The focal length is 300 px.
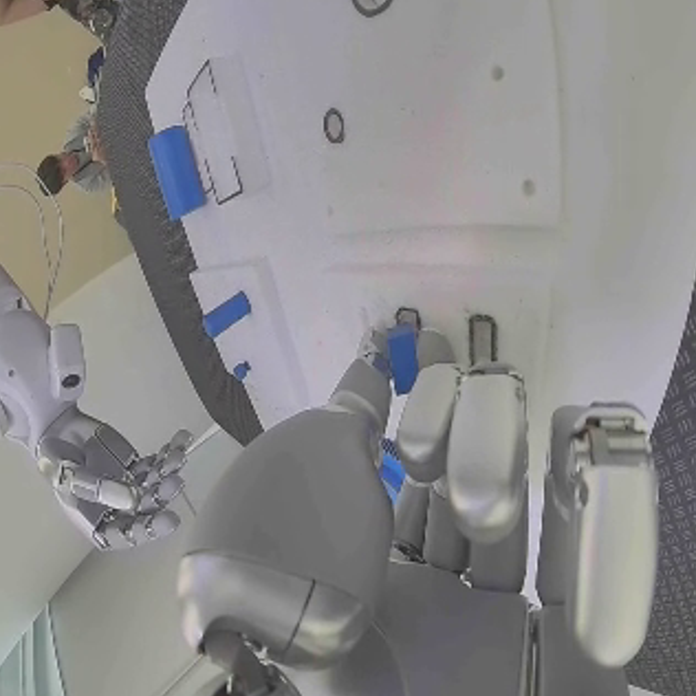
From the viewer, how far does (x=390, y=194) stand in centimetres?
11.6

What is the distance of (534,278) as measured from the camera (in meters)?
0.09

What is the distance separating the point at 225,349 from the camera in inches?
12.18

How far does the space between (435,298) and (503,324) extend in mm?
30

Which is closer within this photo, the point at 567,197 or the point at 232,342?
the point at 567,197

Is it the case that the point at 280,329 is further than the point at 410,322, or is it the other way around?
the point at 280,329

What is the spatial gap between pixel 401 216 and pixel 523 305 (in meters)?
0.06

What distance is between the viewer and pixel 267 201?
0.581 ft

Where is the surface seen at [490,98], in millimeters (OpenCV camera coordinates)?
(42, -64, 76)

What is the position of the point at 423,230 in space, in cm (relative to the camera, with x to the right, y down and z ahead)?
(2.9, -3.8, 11.3)

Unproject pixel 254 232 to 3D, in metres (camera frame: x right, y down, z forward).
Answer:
(-0.065, -0.065, 0.201)

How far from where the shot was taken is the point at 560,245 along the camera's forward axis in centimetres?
8.0

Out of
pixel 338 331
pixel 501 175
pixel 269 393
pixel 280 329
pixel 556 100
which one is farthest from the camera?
pixel 269 393

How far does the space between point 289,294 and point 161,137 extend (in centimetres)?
14.7

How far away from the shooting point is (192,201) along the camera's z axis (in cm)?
21.6

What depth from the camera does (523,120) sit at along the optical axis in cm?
7.3

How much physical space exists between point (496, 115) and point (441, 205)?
33 mm

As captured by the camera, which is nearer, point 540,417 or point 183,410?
point 540,417

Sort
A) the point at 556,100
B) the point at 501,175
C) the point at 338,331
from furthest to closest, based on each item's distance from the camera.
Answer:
the point at 338,331
the point at 501,175
the point at 556,100

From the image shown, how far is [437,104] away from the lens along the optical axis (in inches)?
3.47

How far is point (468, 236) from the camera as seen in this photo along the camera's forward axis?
102mm

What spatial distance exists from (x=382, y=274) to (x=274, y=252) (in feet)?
0.29

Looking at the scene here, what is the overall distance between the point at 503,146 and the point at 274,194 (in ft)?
0.43
